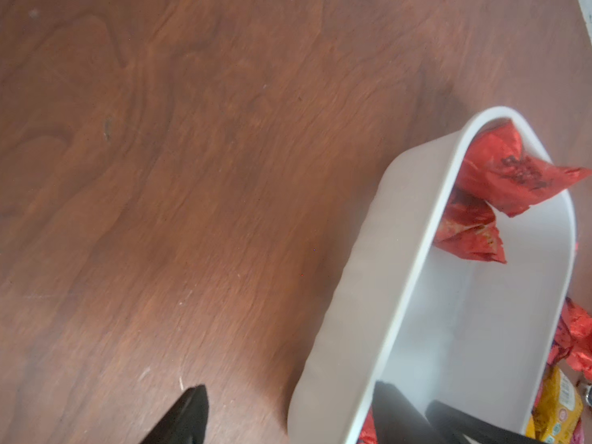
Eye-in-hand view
**Question:** how far left-right is the red sachet at (468, 233) relative to the hand
(Unit: centimetres) Count right as positive.
**Answer:** +13.5

**Question:** What's the approach-axis offset to the red sachet at (468, 233) from the fingertips, in centimetres?
**Answer:** 12.6

